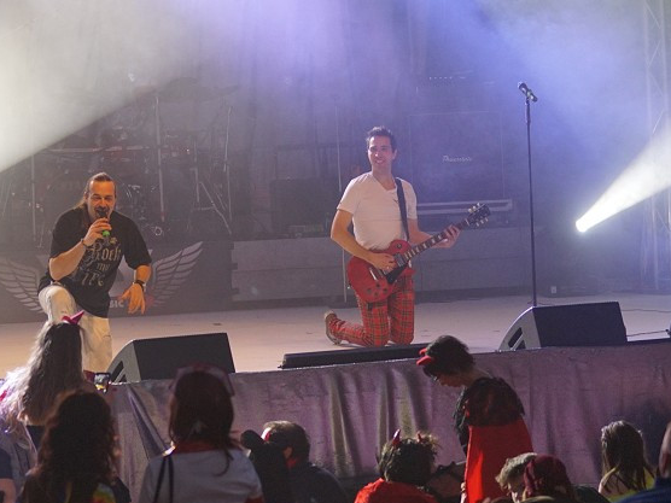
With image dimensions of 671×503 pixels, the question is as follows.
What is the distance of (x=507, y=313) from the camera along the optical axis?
1140 centimetres

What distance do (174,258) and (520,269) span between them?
364 cm

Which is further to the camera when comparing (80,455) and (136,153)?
(136,153)

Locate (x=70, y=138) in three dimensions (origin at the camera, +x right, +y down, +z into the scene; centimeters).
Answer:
(-284, -121, 1336)

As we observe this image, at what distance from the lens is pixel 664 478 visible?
3.11 m

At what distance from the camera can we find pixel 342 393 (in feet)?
20.0

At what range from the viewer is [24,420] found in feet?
13.9

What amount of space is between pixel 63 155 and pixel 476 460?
30.6 feet

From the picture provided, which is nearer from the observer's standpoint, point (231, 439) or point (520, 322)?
point (231, 439)

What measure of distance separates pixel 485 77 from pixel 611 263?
255 centimetres

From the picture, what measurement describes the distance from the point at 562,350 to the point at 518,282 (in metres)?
6.88

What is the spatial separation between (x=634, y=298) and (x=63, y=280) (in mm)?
7592

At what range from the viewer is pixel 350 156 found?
13923 millimetres

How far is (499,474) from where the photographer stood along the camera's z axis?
14.5ft

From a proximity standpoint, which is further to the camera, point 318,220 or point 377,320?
point 318,220

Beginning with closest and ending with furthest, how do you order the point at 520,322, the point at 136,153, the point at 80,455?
the point at 80,455 → the point at 520,322 → the point at 136,153

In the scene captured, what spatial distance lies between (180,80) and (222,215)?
1623 millimetres

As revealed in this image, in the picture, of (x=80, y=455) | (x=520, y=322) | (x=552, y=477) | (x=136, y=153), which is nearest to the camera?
(x=80, y=455)

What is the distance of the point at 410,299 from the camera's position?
7.75 m

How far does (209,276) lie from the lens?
12582 millimetres

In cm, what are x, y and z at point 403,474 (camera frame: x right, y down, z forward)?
(23, 75, 423)

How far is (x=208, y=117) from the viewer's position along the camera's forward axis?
14098mm

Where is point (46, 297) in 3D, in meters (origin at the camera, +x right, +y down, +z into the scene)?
(-1.41, 0.22, 6.09)
